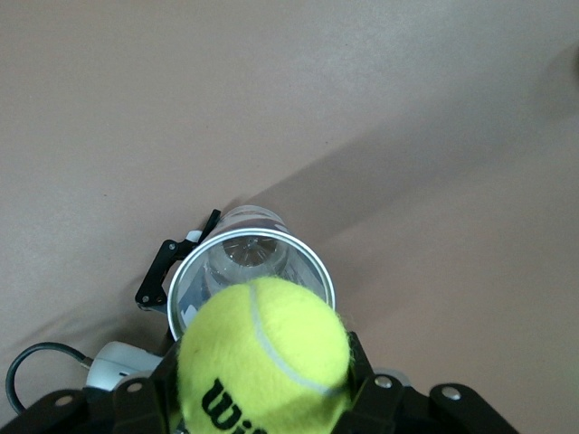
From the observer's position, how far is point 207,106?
0.334 metres

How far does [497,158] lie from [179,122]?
1.092 feet

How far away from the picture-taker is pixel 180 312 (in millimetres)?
182

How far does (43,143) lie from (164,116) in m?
0.113

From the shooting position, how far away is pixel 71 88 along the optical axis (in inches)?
12.49

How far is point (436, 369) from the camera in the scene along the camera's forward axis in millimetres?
416

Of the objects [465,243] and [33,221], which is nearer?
[33,221]

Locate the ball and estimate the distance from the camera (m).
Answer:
(262,357), 0.108 m

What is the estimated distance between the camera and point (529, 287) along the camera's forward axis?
1.340ft

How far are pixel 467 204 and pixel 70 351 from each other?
0.441m

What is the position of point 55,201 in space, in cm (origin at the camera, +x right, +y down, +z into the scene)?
(-22.6, -1.7, 33.3)

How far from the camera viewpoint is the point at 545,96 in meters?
0.368

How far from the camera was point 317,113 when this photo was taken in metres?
0.347

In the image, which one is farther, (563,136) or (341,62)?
(563,136)

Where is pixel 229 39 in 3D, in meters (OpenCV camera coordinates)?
(-0.058, -0.168, 0.326)

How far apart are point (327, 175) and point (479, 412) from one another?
28.3cm

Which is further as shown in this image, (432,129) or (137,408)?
(432,129)

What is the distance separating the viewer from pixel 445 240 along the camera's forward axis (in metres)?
0.386
